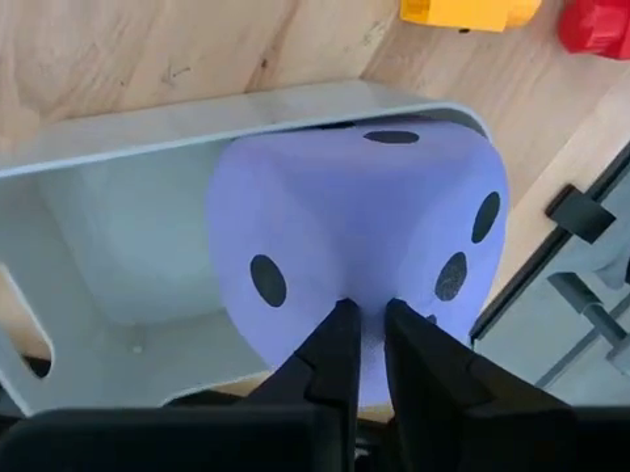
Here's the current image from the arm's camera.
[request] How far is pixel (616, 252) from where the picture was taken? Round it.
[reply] Approximately 57 centimeters
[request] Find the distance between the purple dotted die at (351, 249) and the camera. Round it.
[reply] Approximately 11 centimeters
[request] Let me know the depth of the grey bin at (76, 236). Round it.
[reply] Approximately 23 centimeters
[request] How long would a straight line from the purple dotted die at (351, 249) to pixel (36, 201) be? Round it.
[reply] Approximately 18 centimeters
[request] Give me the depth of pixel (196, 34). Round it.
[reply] Approximately 19 centimeters
